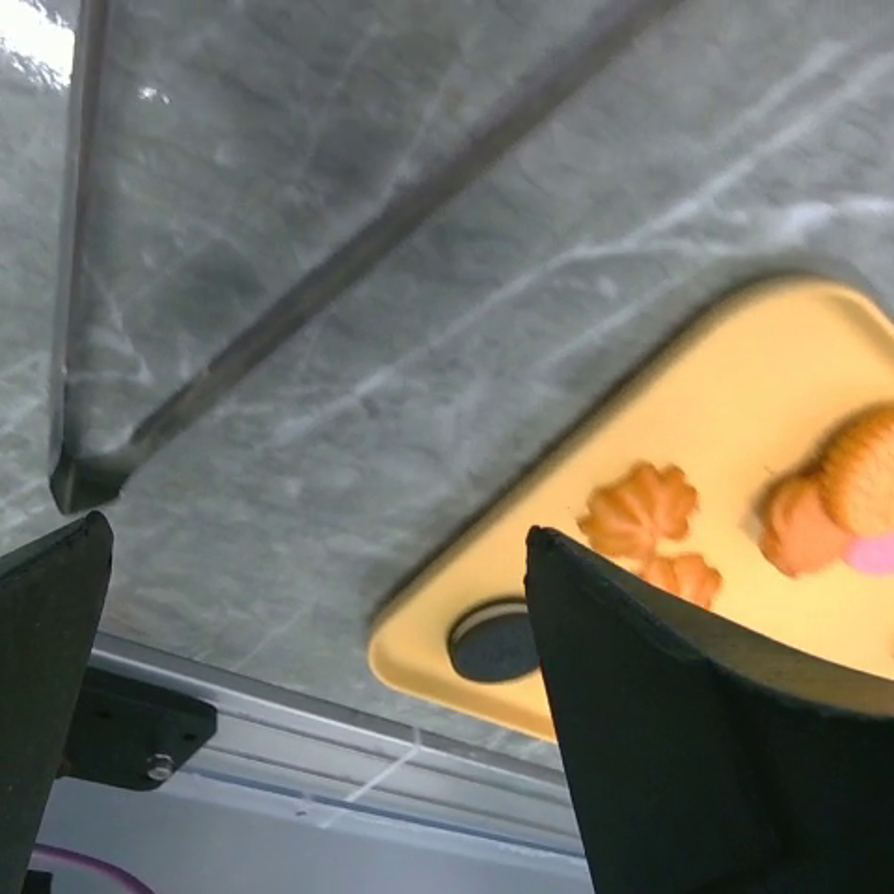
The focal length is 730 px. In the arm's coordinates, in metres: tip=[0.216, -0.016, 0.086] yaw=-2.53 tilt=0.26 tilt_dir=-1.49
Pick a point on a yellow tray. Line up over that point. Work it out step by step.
Yellow tray: at (738, 405)
Spot straight below the gripper: (288, 342)
Gap right in the picture ≈ 0.150 m
Gap up in the picture ≈ -0.030 m
Picture right, in the arm's axes = (cos(yaw), sin(yaw)) = (cos(-2.53), sin(-2.53)) = (-0.819, -0.574)
Picture up, in the arm's axes = (-sin(yaw), cos(yaw)) = (0.574, -0.819)
Move = gap right * picture right + gap up * picture up = 0.150 * (-0.819, -0.574) + (-0.030) * (0.574, -0.819) = (-0.140, -0.062) m
New position = tip + move = (0.216, -0.016) + (-0.140, -0.062) = (0.076, -0.078) m
Length of the move = sqrt((-0.140)^2 + (-0.062)^2) = 0.153 m
Lined up before moving (within 0.02 m)? 0.153 >= 0.02, so no
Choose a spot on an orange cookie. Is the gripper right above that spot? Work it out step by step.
Orange cookie: at (881, 464)
Spot straight below the gripper: (288, 342)
Gap right in the picture ≈ 0.198 m
Gap up in the picture ≈ -0.046 m
Picture right, in the arm's axes = (cos(yaw), sin(yaw)) = (cos(-2.53), sin(-2.53)) = (-0.819, -0.574)
Picture up, in the arm's axes = (-sin(yaw), cos(yaw)) = (0.574, -0.819)
Move = gap right * picture right + gap up * picture up = 0.198 * (-0.819, -0.574) + (-0.046) * (0.574, -0.819) = (-0.189, -0.076) m
New position = tip + move = (0.216, -0.016) + (-0.189, -0.076) = (0.027, -0.092) m
Length of the move = sqrt((-0.189)^2 + (-0.076)^2) = 0.204 m
Lined up (within 0.02 m)? 0.204 >= 0.02, so no
